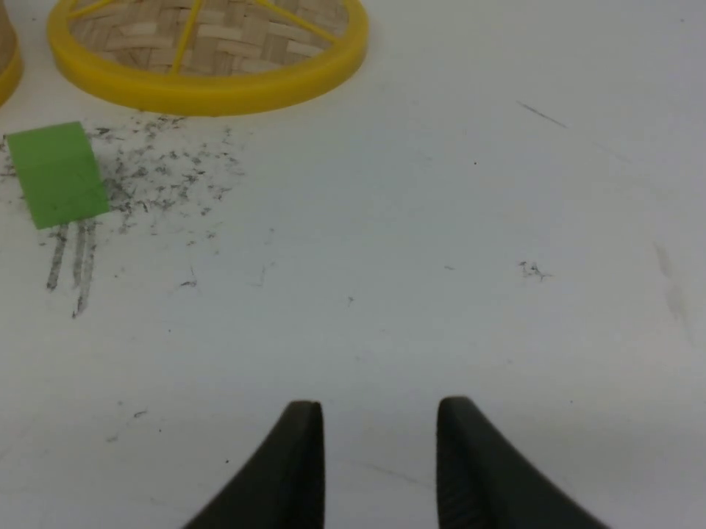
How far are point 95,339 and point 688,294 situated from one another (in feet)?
0.801

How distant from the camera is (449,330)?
266mm

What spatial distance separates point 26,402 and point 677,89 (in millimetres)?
395

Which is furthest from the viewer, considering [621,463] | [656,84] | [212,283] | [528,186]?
[656,84]

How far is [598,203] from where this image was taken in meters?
0.330

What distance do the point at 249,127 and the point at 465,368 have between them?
0.183 meters

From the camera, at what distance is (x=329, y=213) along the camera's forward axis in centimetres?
31.2

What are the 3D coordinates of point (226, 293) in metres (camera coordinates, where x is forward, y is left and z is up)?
(0.272, 0.052, -0.012)

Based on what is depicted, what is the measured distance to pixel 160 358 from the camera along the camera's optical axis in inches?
9.70

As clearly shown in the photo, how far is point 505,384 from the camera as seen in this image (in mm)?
249

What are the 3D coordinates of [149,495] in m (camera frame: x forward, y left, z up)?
(0.209, 0.064, -0.073)

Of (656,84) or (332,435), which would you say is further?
(656,84)

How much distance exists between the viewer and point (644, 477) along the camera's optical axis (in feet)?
0.740

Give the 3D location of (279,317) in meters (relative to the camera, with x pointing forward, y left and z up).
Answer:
(0.265, 0.029, -0.021)

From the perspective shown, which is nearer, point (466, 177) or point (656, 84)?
point (466, 177)

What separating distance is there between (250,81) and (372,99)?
0.235 feet

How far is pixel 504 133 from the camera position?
0.369m

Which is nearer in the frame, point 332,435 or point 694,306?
point 332,435

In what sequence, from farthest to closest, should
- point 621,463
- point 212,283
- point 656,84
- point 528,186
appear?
point 656,84 > point 528,186 > point 212,283 > point 621,463

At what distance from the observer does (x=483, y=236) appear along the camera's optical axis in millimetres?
308

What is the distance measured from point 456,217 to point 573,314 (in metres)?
0.072

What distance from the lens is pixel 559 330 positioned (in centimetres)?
27.0

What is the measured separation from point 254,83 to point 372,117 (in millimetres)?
67
